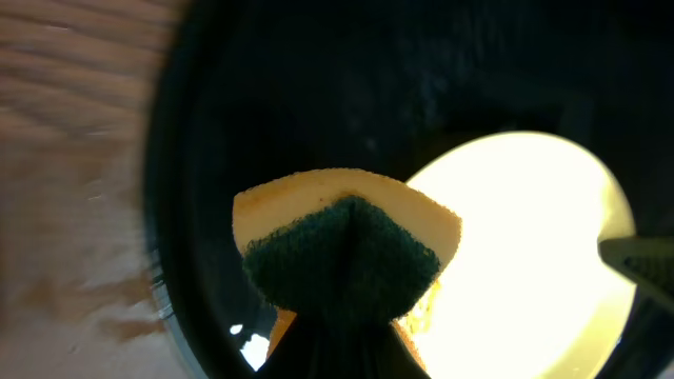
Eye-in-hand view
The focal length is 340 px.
distance from camera to the point at x=238, y=301 (centimeters)	17.4
the point at x=548, y=234 depth (from camera) (centimeters)	21.1
the point at x=137, y=182 depth (from camera) (centimeters)	15.8
depth at the point at x=464, y=66 (centimeters)	17.9
the point at x=321, y=215 depth (from camera) (centimeters)	7.2
the point at x=145, y=364 camera depth (centimeters)	17.5
the point at x=558, y=51 depth from viewpoint (centimeters)	19.0
